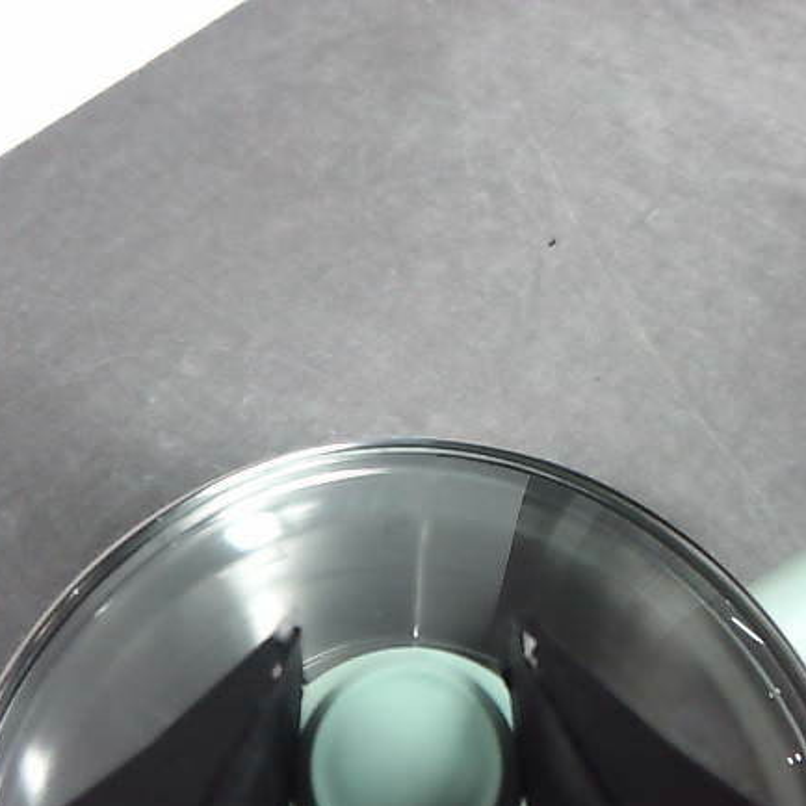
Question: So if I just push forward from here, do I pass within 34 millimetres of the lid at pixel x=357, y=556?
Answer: Yes.

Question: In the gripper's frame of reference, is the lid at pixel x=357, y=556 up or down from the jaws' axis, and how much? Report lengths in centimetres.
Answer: 2.0 down

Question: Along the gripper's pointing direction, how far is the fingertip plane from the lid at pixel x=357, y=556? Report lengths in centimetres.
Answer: 6.7

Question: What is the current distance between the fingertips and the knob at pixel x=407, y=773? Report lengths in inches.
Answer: 0.7

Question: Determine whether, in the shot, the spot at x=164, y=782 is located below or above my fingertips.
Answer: Below.

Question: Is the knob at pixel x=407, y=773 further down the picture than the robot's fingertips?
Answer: Yes.

